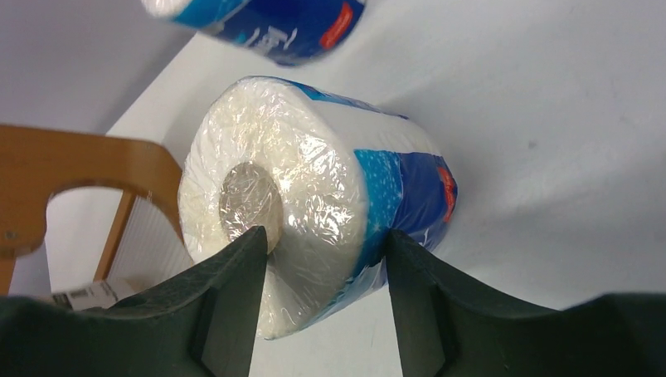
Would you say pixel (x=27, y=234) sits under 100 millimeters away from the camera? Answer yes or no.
No.
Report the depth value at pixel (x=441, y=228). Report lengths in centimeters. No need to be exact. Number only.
20
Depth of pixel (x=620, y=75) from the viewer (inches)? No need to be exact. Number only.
6
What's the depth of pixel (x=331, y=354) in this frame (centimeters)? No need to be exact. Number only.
26
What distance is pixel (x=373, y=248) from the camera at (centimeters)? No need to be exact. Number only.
13
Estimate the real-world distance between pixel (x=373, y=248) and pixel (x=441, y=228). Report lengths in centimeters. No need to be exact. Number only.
8
